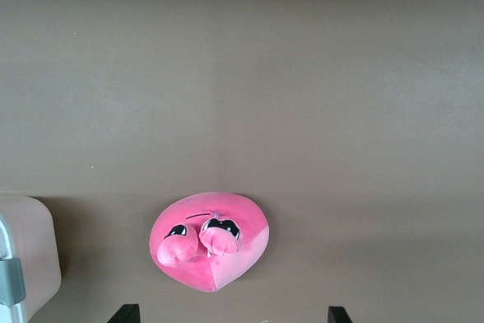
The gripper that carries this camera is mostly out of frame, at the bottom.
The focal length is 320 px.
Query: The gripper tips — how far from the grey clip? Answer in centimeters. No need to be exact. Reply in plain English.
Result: roughly 42 cm
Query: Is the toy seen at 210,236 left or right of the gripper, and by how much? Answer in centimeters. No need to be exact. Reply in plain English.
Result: I'd say 5 cm left.
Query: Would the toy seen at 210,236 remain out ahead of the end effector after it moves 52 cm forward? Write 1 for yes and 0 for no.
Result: 0
